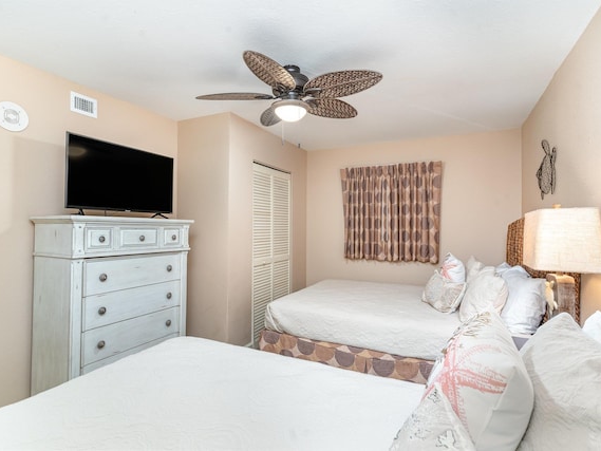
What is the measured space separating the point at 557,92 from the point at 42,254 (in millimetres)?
3710

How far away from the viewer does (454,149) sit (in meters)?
3.74

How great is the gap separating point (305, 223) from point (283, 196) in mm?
724

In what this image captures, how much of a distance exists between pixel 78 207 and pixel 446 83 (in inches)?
113

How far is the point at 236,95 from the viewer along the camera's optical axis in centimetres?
197

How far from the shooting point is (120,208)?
2454 mm

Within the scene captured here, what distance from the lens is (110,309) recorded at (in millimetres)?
2158

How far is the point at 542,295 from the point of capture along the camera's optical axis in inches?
75.2

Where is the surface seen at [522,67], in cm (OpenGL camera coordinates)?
(151, 108, -214)

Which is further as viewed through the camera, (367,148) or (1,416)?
(367,148)

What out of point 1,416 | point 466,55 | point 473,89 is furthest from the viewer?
point 473,89

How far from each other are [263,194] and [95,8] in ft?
7.33

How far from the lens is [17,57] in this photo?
81.6 inches

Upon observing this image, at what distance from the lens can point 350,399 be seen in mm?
1160

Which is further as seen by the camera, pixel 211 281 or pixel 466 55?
pixel 211 281

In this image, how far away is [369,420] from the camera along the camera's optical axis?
1.04 metres

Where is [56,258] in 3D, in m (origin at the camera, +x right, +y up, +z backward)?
(-1.59, -0.21, -2.04)

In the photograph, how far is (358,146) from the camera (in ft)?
13.9

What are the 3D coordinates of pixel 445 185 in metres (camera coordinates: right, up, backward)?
(1.75, 0.49, -3.79)

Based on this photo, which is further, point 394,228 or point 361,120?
point 394,228

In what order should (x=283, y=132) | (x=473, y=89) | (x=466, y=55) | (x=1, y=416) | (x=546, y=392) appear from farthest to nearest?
1. (x=283, y=132)
2. (x=473, y=89)
3. (x=466, y=55)
4. (x=1, y=416)
5. (x=546, y=392)

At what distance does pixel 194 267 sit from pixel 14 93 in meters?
1.91

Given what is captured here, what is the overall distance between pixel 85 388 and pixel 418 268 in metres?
3.53
